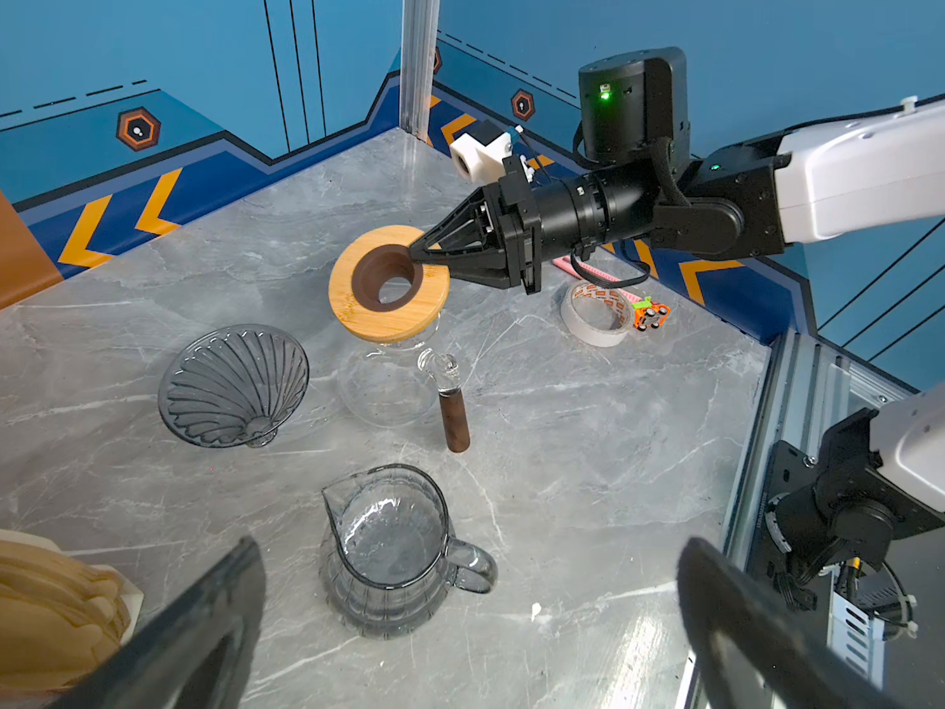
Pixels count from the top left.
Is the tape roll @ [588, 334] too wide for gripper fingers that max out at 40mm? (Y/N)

Y

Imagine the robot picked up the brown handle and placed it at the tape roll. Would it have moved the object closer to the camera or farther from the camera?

farther

